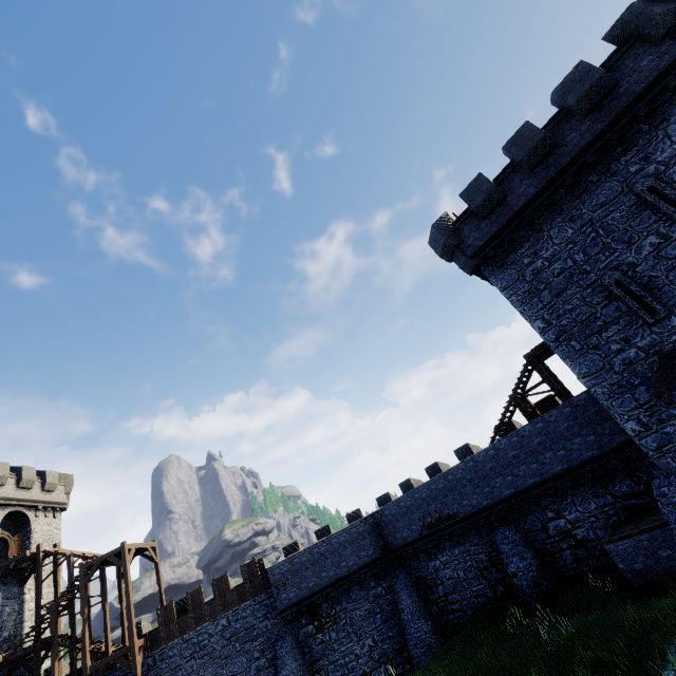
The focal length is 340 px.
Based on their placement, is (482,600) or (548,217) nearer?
(548,217)

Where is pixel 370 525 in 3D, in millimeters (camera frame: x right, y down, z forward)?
(2280, 13269, 23922)

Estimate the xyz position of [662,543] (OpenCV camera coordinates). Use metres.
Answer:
(12.02, 7.60, 12.51)

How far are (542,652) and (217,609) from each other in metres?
20.3

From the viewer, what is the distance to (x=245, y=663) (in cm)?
2128

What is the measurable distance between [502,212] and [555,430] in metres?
10.9

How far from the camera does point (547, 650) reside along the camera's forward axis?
37.7 feet

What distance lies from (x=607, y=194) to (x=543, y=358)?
9675mm

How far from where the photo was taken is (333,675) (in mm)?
20656

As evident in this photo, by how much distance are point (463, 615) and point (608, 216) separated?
22.2m

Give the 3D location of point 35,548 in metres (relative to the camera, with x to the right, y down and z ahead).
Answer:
(-25.49, 17.75, 28.47)

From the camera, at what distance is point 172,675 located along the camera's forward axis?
21.3 m

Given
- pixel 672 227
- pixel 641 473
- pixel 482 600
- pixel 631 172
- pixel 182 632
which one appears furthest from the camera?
pixel 182 632

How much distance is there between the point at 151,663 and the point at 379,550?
1618 cm

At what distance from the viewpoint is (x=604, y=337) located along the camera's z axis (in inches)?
518

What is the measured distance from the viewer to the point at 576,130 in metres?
13.9

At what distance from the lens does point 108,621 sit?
2378 centimetres

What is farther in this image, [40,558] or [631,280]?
[40,558]

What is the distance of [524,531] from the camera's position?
17.8 m

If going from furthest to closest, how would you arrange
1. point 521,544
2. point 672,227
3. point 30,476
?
point 30,476
point 521,544
point 672,227

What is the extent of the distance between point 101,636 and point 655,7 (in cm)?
12588

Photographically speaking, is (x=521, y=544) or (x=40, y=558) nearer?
(x=521, y=544)

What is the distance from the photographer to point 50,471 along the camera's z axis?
32.1 meters
